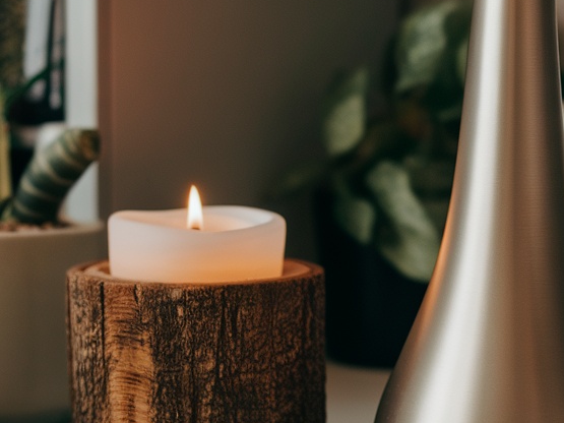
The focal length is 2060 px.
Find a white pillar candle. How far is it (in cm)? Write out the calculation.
Pixel: (196, 245)
Edges: (110, 246), (285, 243)
Size in pixels = sqrt((285 - 110)^2 + (246 - 243)^2) = 175 px
Real size ≈ 6.1 cm
Distance from the camera = focal length * real size / size in pixels = 2060 * 6.1 / 175 = 71.8 cm
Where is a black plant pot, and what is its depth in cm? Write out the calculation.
Pixel: (363, 297)
Edges: (323, 193), (389, 366)
Size in pixels = sqrt((389 - 323)^2 + (366 - 193)^2) = 185 px
Real size ≈ 8.6 cm
Distance from the camera = focal length * real size / size in pixels = 2060 * 8.6 / 185 = 95.8 cm
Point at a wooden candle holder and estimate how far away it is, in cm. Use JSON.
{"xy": [196, 402], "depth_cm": 70.1}
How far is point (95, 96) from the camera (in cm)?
89.1
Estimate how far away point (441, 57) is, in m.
0.964
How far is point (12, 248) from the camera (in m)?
0.803
